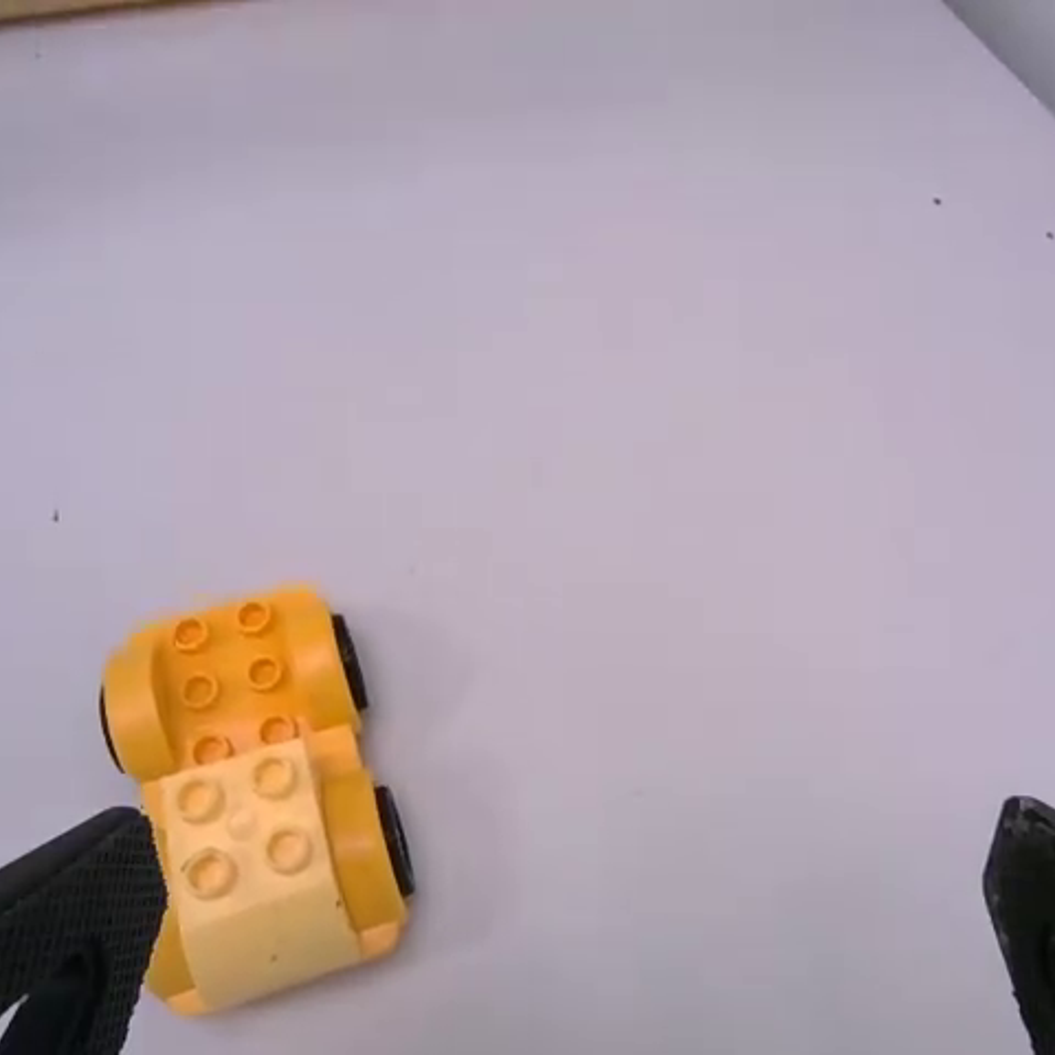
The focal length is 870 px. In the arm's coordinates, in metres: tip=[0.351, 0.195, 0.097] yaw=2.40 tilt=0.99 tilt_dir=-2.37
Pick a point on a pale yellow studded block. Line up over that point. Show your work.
Pale yellow studded block: at (253, 864)
Spot straight below the gripper: (525, 956)
Offset right in the picture ≈ -0.057 m
Offset up in the picture ≈ 0.014 m
Picture right, in the arm's axes = (cos(yaw), sin(yaw)) = (cos(2.40), sin(2.40)) = (-0.737, 0.675)
Picture up, in the arm's axes = (-sin(yaw), cos(yaw)) = (-0.675, -0.737)
Move = offset right × picture right + offset up × picture up = -0.057 × (-0.737, 0.675) + 0.014 × (-0.675, -0.737) = (0.033, -0.049) m
Target = tip + move = (0.351, 0.195) + (0.033, -0.049) = (0.384, 0.146) m
Distance to move = √(0.033² + (-0.049)²) = 0.059 m
Lined up already (within 0.02 m)? 0.059 ≥ 0.02, so no
